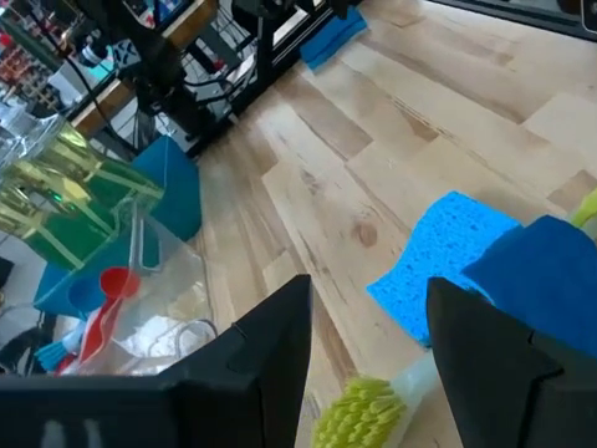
Question: Give me the fingertip distance to the lighter blue sponge near [459, 225]. Tell me briefly.
Answer: approx 200 millimetres

Question: Need the left-right offset of the dark blue sponge near [540, 273] wrt the fingertips. Tell me briefly.
Answer: 100 millimetres to the right or so.

Question: how far ahead of the gripper tips is the yellow-green brush near [366, 421] along its axis
Tell me briefly.
Answer: Something like 69 millimetres.

